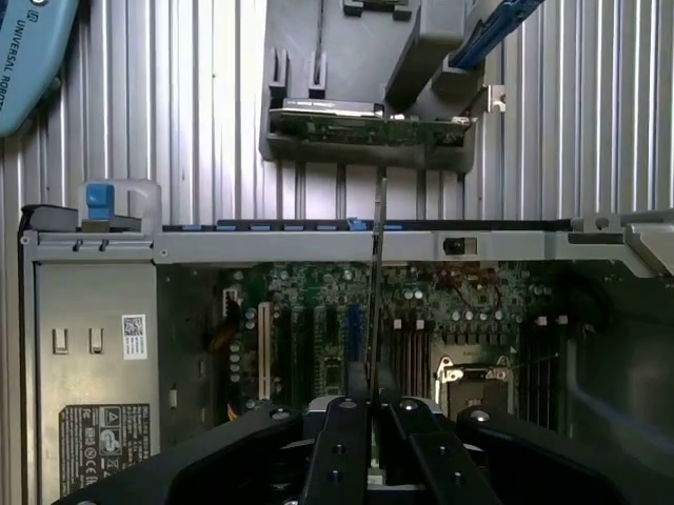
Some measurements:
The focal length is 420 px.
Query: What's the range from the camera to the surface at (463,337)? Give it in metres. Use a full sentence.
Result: The distance from the camera to the surface at (463,337) is 0.385 metres.
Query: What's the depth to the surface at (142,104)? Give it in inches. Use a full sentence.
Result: The surface at (142,104) lies at roughly 15.4 inches from the camera.
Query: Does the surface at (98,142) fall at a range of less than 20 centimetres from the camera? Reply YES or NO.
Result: NO
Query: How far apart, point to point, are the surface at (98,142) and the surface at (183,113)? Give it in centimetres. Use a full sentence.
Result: The distance from the surface at (98,142) to the surface at (183,113) is 8.5 centimetres.
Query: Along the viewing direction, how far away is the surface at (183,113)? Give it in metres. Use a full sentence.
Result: The camera sees the surface at (183,113) at a depth of 0.394 metres.
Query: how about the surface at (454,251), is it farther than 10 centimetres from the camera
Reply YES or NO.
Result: YES
